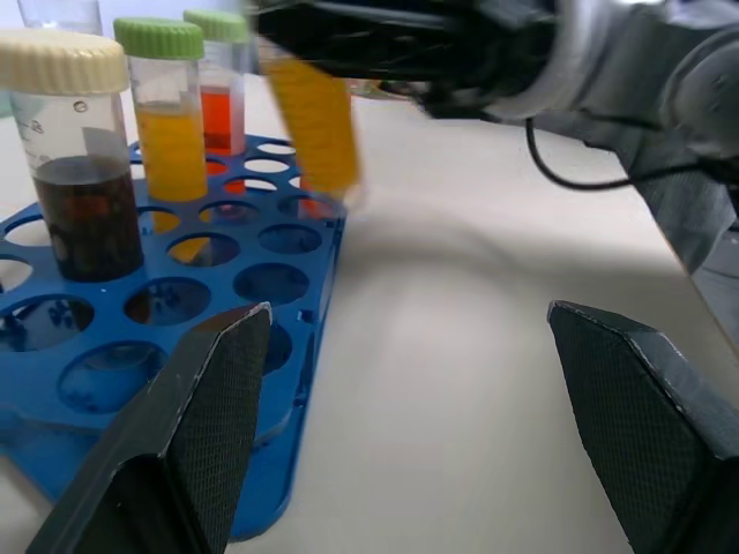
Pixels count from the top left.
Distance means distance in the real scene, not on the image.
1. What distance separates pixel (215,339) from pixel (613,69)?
22.6 cm
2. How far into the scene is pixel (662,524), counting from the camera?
6.3 cm
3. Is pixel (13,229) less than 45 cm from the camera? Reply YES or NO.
YES
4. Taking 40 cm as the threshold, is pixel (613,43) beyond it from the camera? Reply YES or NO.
NO
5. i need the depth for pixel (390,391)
19.0 cm
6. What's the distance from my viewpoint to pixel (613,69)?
21.3 cm
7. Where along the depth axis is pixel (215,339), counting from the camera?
7.5 cm
